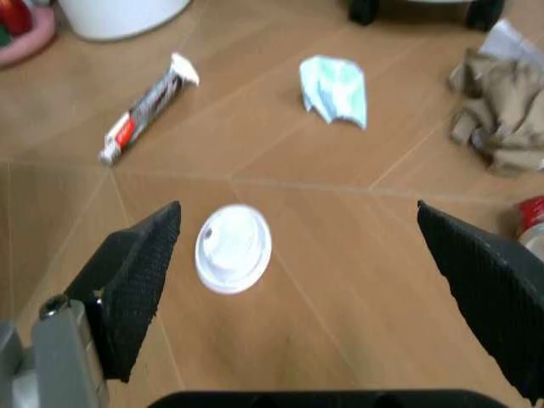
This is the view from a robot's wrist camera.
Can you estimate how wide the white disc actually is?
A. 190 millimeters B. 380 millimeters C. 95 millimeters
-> C
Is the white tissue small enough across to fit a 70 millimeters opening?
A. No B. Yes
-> A
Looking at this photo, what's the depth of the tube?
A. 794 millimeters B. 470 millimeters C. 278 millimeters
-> B
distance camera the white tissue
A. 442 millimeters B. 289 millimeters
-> A
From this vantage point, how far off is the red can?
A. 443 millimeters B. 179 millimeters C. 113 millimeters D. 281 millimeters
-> D
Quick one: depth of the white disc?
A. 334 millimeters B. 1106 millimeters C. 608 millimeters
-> A
